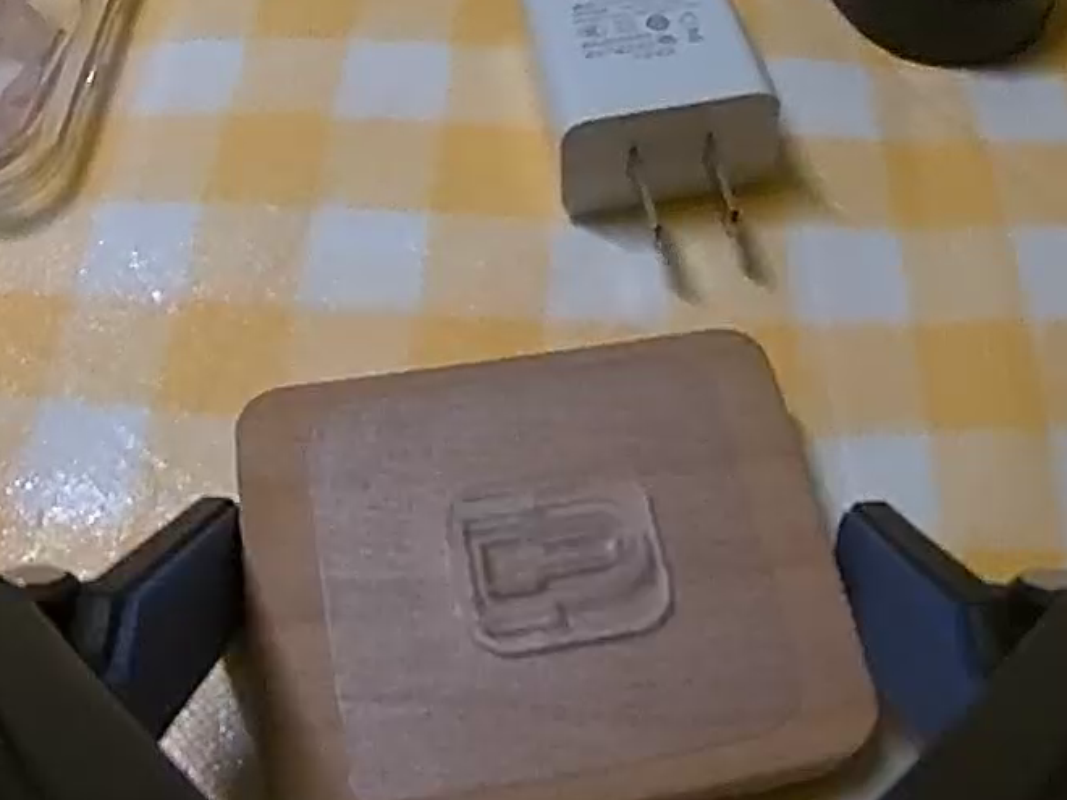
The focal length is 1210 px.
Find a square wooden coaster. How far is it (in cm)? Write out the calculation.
Position in the image: (540, 593)
Edge pixels: (255, 630), (828, 553)
Span in pixels = √((828 − 255)² + (630 − 553)²) = 578 px
Real span ≈ 6.3 cm
Depth = focal length × real span ÷ span in pixels = 1210 × 6.3 ÷ 578 = 13.2 cm
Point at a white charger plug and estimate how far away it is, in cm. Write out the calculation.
Position in the image: (649, 68)
Edge pixels: (545, 109), (760, 62)
Span in pixels = √((760 − 545)² + (109 − 62)²) = 220 px
Real span ≈ 3.5 cm
Depth = focal length × real span ÷ span in pixels = 1210 × 3.5 ÷ 220 = 19.2 cm
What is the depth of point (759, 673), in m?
0.119
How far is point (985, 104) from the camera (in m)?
0.216
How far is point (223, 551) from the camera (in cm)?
12.6
